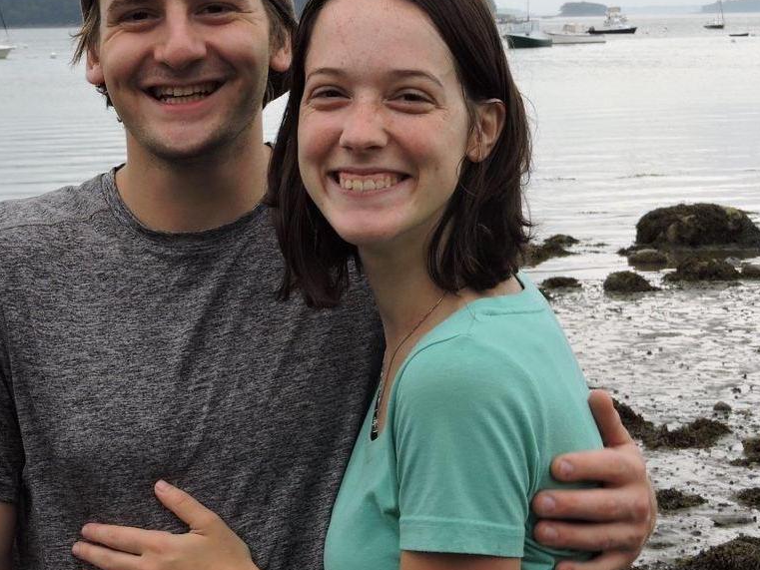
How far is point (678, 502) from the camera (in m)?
9.320
